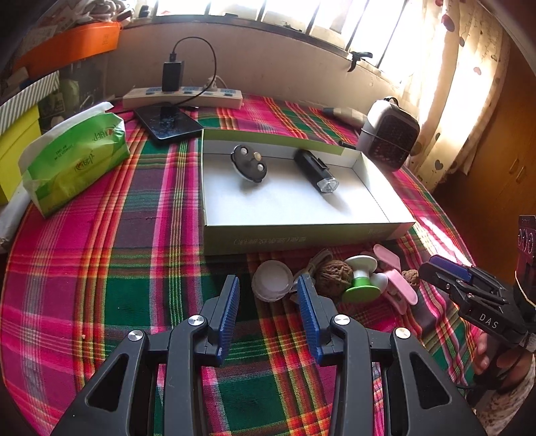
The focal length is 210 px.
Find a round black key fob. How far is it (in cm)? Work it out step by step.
Location: (250, 164)
Endpoints: (233, 151), (265, 175)
Apparent size = √((265 - 233)² + (175 - 151)²) = 40 px
True size ≈ 4.4 cm
Depth = focal length × true size / apparent size = 210 × 4.4 / 40 = 23.1 cm
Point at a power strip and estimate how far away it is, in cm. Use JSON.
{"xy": [138, 97], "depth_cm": 28.7}
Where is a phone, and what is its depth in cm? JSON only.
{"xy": [168, 124], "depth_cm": 25.3}
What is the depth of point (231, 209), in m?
0.191
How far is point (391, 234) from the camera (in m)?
0.212
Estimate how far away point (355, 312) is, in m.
0.155
